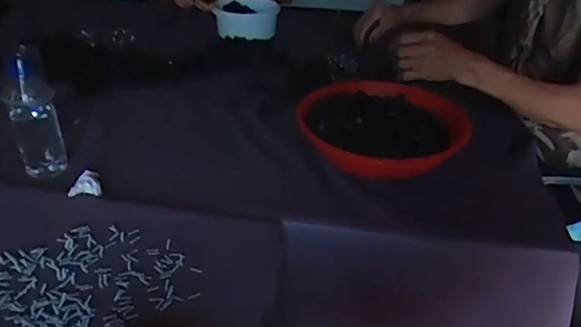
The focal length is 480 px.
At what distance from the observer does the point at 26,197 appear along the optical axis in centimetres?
64.3

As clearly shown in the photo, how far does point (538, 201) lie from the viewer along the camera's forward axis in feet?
2.727

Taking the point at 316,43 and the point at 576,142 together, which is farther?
the point at 316,43

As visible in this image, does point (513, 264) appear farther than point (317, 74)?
No

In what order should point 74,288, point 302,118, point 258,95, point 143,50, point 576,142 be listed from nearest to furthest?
point 74,288, point 302,118, point 576,142, point 258,95, point 143,50

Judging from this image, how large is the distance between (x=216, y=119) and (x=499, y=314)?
52.7 cm

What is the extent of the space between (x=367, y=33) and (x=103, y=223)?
694 mm

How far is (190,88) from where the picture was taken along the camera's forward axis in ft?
2.927

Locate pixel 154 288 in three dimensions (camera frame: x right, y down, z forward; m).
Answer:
(-0.148, 0.135, 0.525)

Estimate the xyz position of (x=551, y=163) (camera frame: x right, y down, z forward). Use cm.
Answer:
(44.1, 0.1, 81.8)

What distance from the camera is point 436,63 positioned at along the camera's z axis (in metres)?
0.709

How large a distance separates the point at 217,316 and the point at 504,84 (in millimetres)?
497

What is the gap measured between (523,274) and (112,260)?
505 millimetres

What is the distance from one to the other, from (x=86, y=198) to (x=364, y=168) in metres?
0.374

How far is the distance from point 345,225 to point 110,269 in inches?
11.40

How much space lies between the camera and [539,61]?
760mm

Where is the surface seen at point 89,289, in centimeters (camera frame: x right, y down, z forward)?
(-21.5, 13.5, 51.8)

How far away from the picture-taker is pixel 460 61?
0.688 m

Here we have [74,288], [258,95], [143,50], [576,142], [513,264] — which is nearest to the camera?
[74,288]

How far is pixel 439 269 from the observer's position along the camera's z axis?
2.090 feet

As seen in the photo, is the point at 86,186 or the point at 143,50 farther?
the point at 143,50

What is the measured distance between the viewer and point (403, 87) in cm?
78.2

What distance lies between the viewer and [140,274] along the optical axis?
0.539 meters
